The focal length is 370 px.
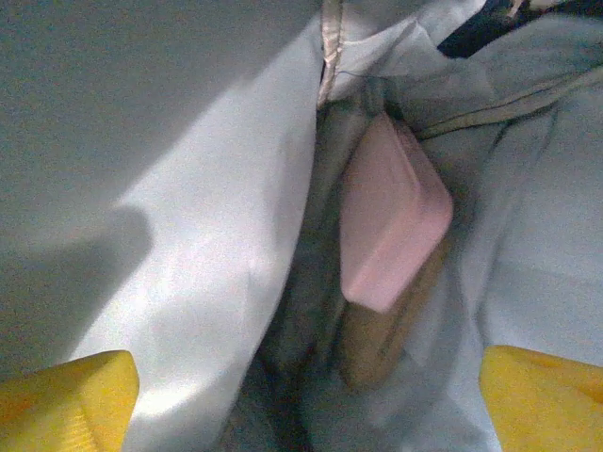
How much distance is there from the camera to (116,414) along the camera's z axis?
8.5 centimetres

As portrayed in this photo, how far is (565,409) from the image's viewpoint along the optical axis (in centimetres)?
6.5

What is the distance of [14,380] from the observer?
2.96 inches

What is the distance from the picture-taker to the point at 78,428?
72mm

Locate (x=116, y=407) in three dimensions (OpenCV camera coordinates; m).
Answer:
(-0.044, 0.043, 0.085)

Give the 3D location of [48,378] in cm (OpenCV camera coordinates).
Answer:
(-5.3, 3.2, 7.5)

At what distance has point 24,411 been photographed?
6.5 cm

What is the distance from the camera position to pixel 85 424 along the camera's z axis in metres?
0.074

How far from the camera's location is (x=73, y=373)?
78mm

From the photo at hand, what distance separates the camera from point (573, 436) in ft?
0.209

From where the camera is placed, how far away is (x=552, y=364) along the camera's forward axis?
0.077 metres
